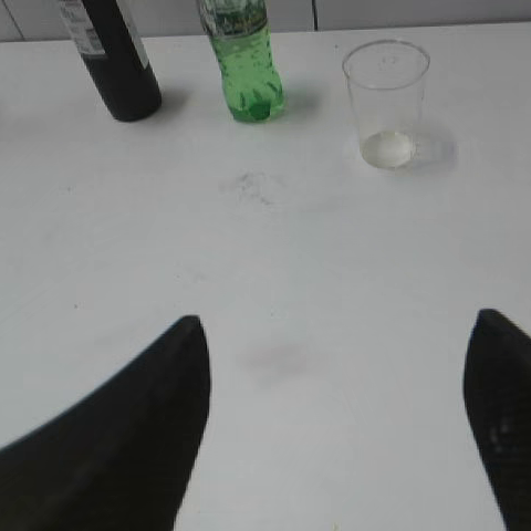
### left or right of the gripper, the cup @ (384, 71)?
Right, that's it.

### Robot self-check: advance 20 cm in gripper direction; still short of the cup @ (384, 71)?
Yes.

